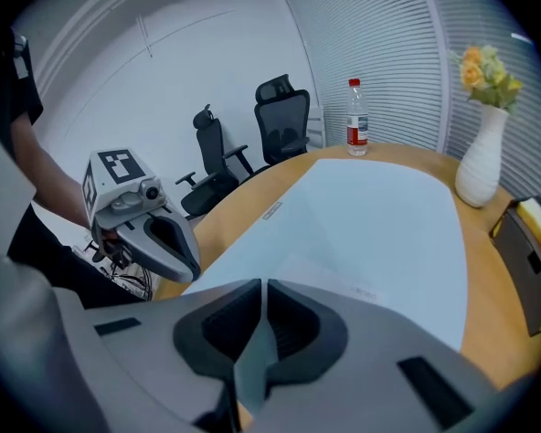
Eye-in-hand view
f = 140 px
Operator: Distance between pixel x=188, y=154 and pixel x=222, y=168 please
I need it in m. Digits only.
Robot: 0.579
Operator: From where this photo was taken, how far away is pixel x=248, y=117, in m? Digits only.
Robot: 1.216
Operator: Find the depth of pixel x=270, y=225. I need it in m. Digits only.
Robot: 0.167
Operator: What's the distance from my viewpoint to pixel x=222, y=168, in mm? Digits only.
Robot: 1159
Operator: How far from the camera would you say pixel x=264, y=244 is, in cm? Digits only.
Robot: 15.1
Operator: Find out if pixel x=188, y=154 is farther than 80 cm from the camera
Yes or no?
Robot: yes
